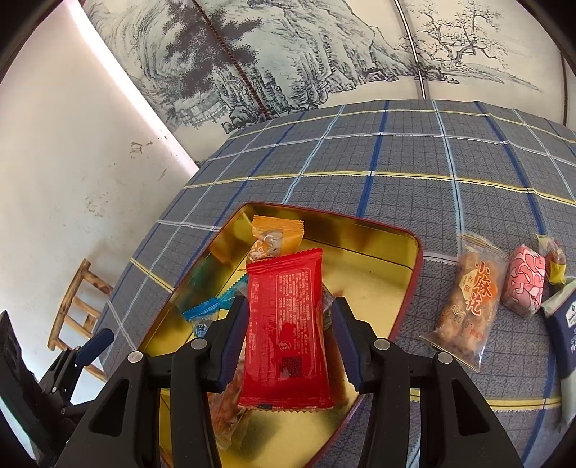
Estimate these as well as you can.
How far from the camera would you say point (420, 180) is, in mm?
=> about 211 mm
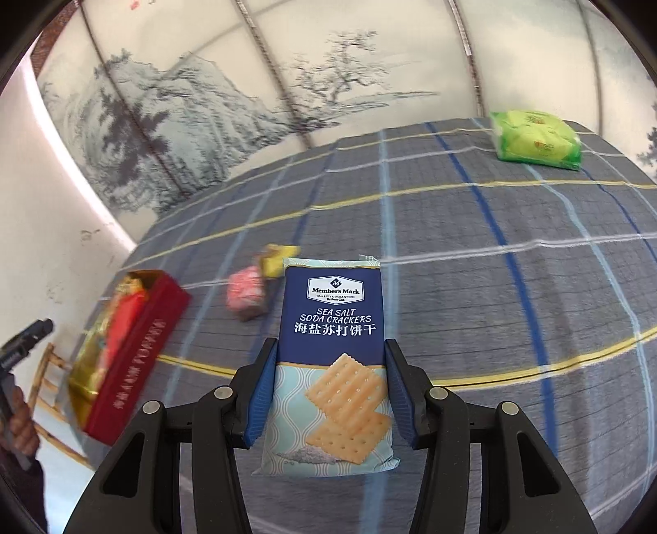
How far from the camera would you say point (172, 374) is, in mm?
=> about 213 mm
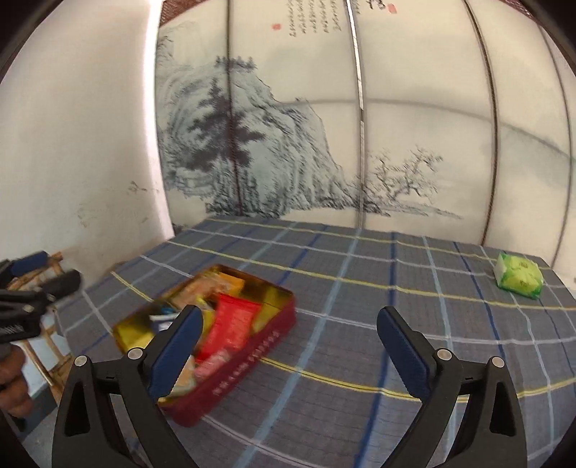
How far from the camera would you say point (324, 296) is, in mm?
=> about 386 mm
